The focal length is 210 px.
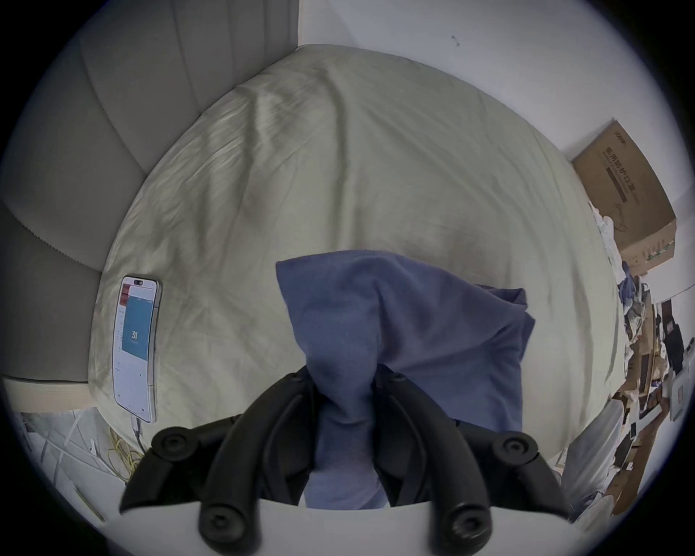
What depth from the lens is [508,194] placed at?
0.858ft

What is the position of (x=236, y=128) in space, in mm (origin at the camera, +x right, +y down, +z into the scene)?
(-170, -230, 229)

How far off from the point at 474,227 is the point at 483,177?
0.119 m

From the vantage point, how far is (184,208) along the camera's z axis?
0.184 m

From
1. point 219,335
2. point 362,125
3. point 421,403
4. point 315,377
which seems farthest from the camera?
point 362,125

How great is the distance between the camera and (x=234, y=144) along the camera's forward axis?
0.717ft

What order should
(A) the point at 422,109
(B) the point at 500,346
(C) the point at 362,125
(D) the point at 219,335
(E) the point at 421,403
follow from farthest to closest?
(A) the point at 422,109 → (C) the point at 362,125 → (B) the point at 500,346 → (D) the point at 219,335 → (E) the point at 421,403

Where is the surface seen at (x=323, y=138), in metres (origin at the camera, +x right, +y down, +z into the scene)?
(-0.032, -0.188, 0.234)

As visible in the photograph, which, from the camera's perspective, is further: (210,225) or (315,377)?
(210,225)

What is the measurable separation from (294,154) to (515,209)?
13.63 inches

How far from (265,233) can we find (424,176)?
0.205m

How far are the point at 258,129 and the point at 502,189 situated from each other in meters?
0.397

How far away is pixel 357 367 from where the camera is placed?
0.312 ft

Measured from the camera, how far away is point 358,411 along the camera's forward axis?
0.087 metres

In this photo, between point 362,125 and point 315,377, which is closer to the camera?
point 315,377

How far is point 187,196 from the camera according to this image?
0.620 ft

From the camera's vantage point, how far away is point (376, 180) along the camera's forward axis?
8.72 inches

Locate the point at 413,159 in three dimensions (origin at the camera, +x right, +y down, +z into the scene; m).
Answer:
(0.090, -0.165, 0.243)

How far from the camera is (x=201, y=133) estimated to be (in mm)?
224

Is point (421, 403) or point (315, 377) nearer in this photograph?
point (421, 403)

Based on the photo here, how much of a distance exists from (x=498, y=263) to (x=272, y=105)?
0.425m

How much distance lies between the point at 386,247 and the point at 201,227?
7.76 inches

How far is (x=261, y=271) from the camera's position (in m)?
0.177
